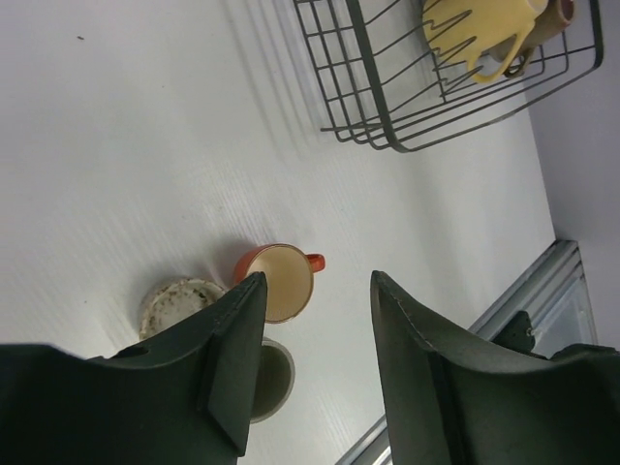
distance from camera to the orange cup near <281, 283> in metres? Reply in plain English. 0.31 m from the camera.
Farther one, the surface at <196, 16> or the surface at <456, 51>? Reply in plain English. I think the surface at <456, 51>.
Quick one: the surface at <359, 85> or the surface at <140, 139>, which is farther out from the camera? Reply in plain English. The surface at <359, 85> is further.
